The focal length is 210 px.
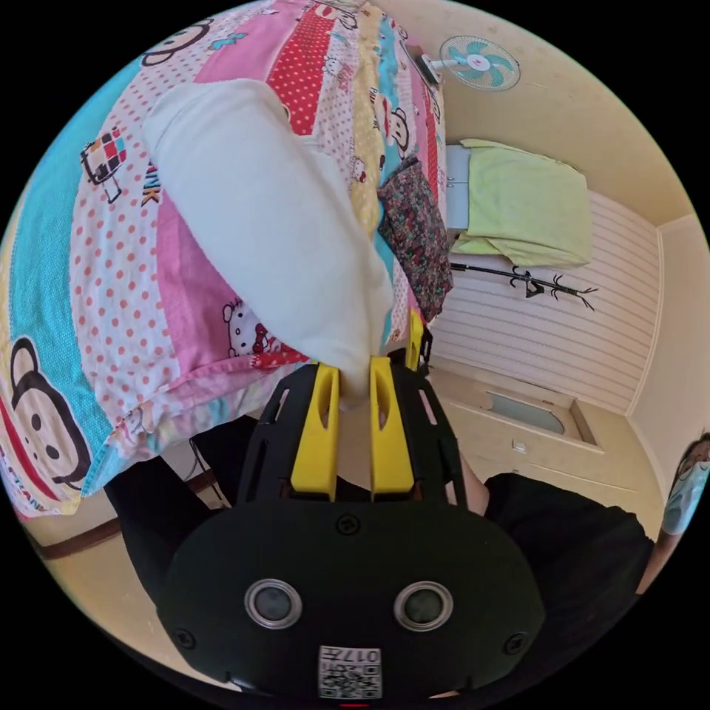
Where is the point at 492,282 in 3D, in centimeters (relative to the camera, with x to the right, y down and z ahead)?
(129.4, -75.0, 165.5)

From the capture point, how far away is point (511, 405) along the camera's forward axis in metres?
1.751

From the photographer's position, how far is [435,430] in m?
0.078

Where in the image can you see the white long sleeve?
(274, 229)

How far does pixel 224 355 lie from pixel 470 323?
7.464 feet

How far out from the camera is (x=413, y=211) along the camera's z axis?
18.19 inches

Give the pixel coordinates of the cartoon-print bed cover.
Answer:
(97, 280)

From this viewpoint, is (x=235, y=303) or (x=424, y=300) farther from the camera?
(x=424, y=300)

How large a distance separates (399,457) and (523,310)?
2221mm

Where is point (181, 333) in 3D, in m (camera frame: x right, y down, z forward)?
(-0.180, -0.030, 0.169)

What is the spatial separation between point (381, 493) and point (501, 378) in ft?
8.150

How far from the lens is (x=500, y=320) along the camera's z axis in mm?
1767

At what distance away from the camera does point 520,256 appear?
4.256 ft

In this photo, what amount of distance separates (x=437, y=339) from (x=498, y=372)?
0.793 m

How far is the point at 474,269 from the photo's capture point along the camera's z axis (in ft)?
5.396

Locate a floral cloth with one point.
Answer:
(417, 229)

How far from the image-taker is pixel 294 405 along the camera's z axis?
8.7 cm

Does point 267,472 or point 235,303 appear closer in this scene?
point 267,472

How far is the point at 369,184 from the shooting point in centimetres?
34.8

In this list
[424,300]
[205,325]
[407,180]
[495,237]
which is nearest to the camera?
[205,325]

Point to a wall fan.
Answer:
(480, 62)
